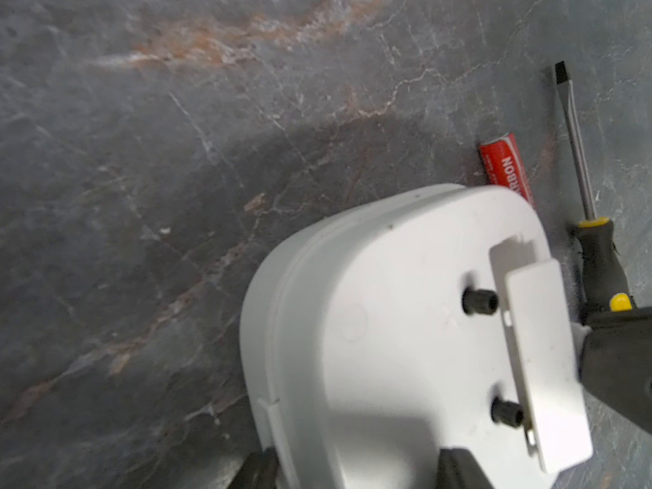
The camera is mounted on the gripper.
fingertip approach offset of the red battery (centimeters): 10
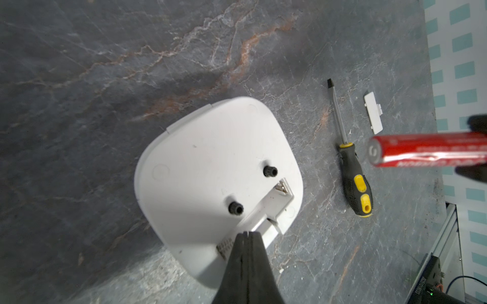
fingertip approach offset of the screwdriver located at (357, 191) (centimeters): 9
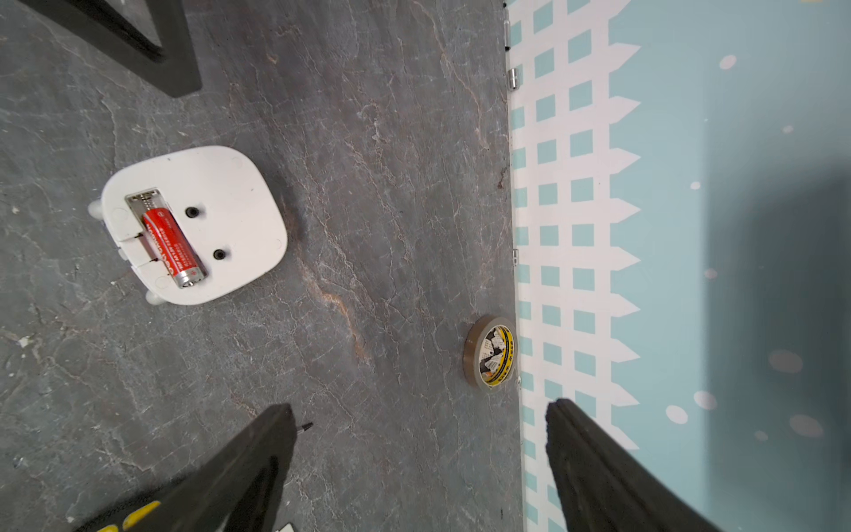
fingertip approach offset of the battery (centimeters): 11
